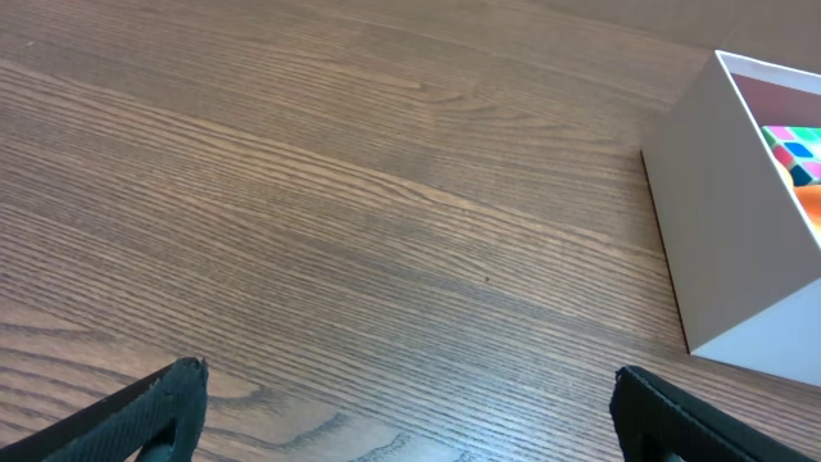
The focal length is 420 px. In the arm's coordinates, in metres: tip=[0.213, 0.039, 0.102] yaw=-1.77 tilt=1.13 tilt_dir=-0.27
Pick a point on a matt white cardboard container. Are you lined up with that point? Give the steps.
Matt white cardboard container: at (742, 245)
Where the gripper would land if it went straight down: below the image
Offset right in the image ≈ 0.182 m
Offset up in the image ≈ 0.097 m
Image right, in the arm's axes = (cos(yaw), sin(yaw)) = (cos(-1.77), sin(-1.77)) = (-0.198, -0.980)
Image up, in the arm's axes = (-sin(yaw), cos(yaw)) = (0.980, -0.198)
Move = offset right × image right + offset up × image up = 0.182 × (-0.198, -0.980) + 0.097 × (0.980, -0.198) = (0.059, -0.198) m
Goal = tip + move = (0.213, 0.039) + (0.059, -0.198) = (0.272, -0.159) m
Length of the move = √(0.059² + (-0.198)²) = 0.207 m
Lined up (within 0.02 m)? 0.207 ≥ 0.02, so no
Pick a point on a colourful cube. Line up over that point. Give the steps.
Colourful cube: at (793, 141)
Where the gripper would land if it went straight down: below the image
Offset right in the image ≈ 0.282 m
Offset up in the image ≈ 0.203 m
Image right, in the arm's axes = (cos(yaw), sin(yaw)) = (cos(-1.77), sin(-1.77)) = (-0.198, -0.980)
Image up, in the arm's axes = (-sin(yaw), cos(yaw)) = (0.980, -0.198)
Move = offset right × image right + offset up × image up = 0.282 × (-0.198, -0.980) + 0.203 × (0.980, -0.198) = (0.143, -0.317) m
Goal = tip + move = (0.213, 0.039) + (0.143, -0.317) = (0.356, -0.278) m
Length of the move = √(0.143² + (-0.317)²) = 0.348 m
Lined up before the move (within 0.02 m)? 0.348 ≥ 0.02, so no
